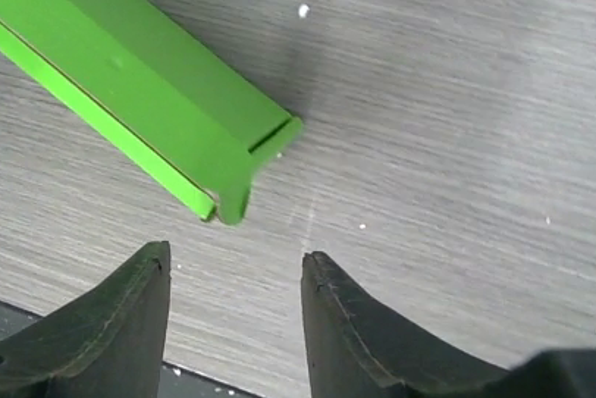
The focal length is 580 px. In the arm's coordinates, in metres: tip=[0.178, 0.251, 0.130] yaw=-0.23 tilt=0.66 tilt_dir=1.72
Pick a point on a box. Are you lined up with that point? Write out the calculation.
Box: at (112, 62)
Spot straight below the gripper: (309, 167)
Gap right in the picture ≈ -0.050 m
Gap up in the picture ≈ 0.049 m
Picture right, in the arm's axes = (cos(yaw), sin(yaw)) = (cos(-0.23), sin(-0.23)) = (0.974, -0.228)
Picture up, in the arm's axes = (-sin(yaw), cos(yaw)) = (0.228, 0.974)
Move = gap right * picture right + gap up * picture up = -0.050 * (0.974, -0.228) + 0.049 * (0.228, 0.974) = (-0.038, 0.059) m
Goal = tip + move = (0.178, 0.251) + (-0.038, 0.059) = (0.140, 0.310) m
Length of the move = sqrt((-0.038)^2 + 0.059^2) = 0.070 m
Lined up (within 0.02 m)? 0.070 >= 0.02, so no
